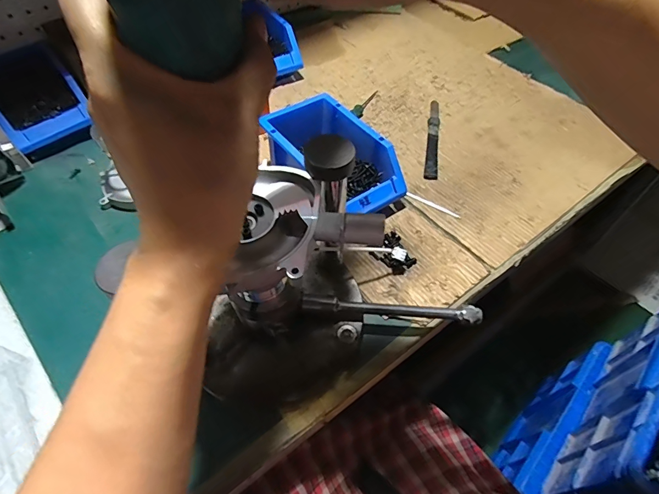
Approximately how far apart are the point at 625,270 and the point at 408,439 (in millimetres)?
1133

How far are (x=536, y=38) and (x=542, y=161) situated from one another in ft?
1.481

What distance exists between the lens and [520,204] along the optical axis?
1.762ft

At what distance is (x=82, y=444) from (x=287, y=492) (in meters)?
0.310

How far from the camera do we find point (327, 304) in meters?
0.403

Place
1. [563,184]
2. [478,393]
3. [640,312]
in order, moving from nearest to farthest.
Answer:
[563,184] → [478,393] → [640,312]

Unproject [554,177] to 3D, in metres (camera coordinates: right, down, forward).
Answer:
(0.328, -0.102, 0.573)

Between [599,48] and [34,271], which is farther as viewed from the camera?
[34,271]

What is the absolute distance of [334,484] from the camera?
0.453 meters

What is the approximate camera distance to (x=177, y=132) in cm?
17.1

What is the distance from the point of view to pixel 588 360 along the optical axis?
820 mm

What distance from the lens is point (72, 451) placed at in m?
0.158

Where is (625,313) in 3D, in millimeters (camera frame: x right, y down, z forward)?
(904, 202, 1200)

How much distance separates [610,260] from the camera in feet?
4.159

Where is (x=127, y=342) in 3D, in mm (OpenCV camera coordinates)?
(-87, 41, 169)

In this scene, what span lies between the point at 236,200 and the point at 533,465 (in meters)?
0.790

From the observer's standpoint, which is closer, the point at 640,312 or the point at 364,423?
the point at 364,423

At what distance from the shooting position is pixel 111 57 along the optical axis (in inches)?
6.27

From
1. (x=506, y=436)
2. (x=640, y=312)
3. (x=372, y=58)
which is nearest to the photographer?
(x=372, y=58)

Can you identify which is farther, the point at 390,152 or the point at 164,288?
the point at 390,152

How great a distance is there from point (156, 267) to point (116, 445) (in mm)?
74

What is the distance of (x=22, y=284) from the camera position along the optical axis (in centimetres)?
45.6
